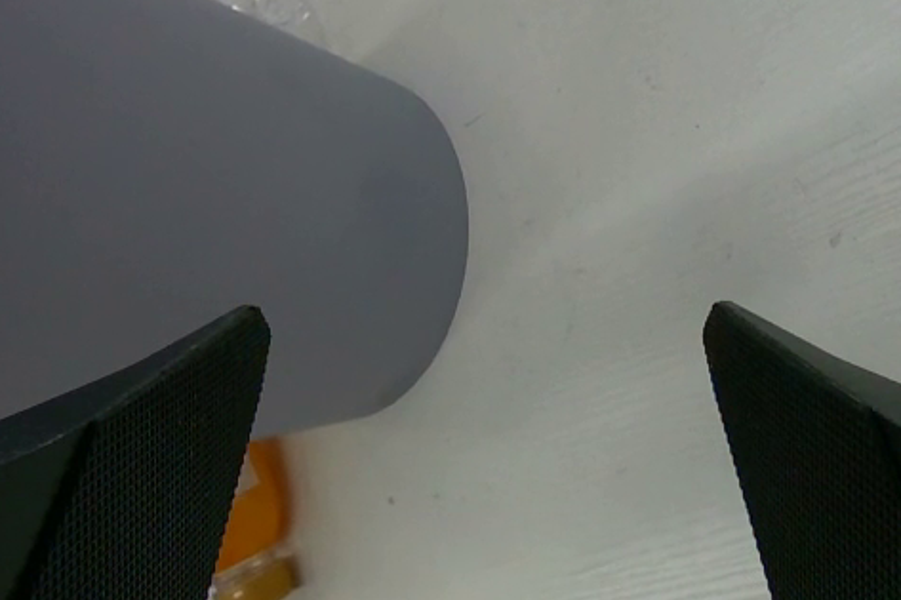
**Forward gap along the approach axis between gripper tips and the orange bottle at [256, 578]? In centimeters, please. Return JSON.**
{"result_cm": 2.4}

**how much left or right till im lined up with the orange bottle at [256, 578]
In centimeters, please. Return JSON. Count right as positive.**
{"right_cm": -12.4}

